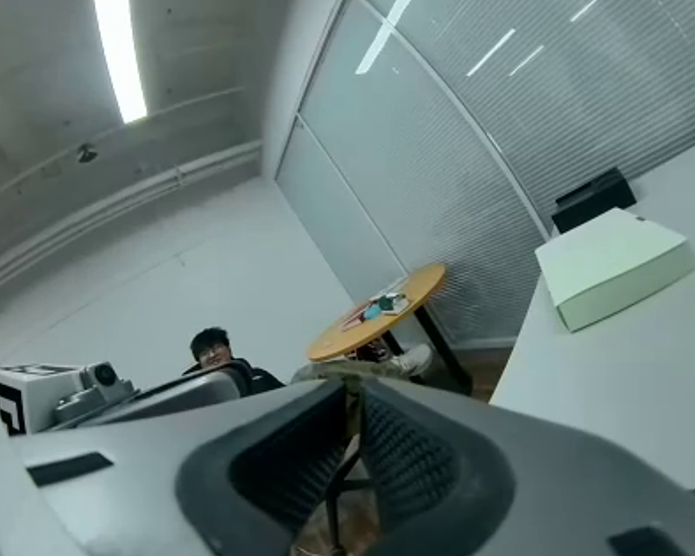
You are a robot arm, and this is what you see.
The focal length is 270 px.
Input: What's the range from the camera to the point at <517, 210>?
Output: 1.077m
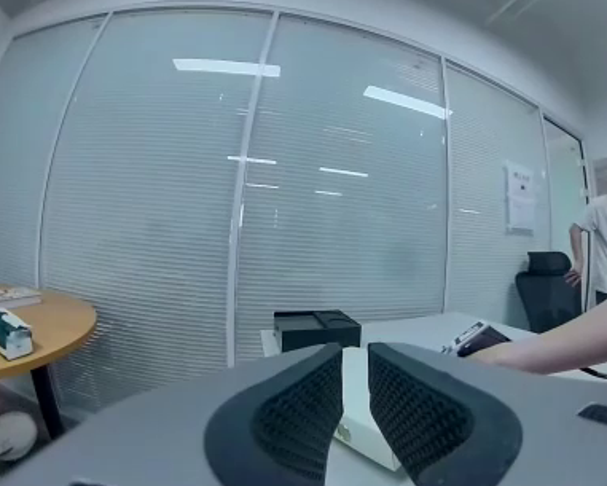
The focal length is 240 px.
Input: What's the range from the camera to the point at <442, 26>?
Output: 1.096m
